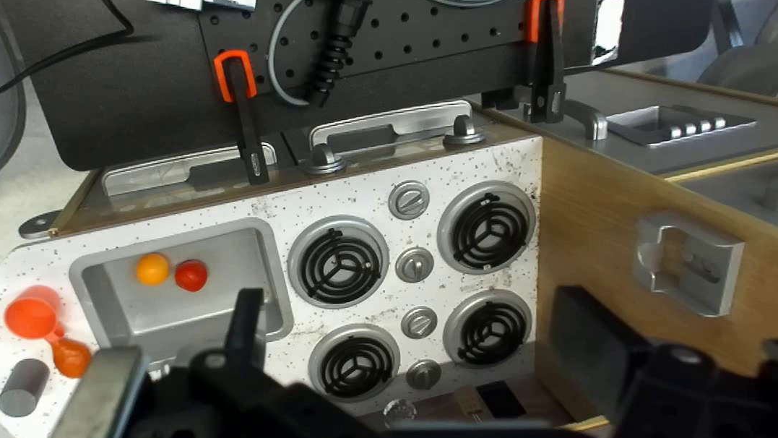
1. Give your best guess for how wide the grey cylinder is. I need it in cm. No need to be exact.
5 centimetres
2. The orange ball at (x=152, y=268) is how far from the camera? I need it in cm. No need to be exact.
66 centimetres
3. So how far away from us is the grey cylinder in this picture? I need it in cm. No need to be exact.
66 centimetres
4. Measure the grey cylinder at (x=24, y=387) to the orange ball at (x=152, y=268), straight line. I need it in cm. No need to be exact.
22 centimetres
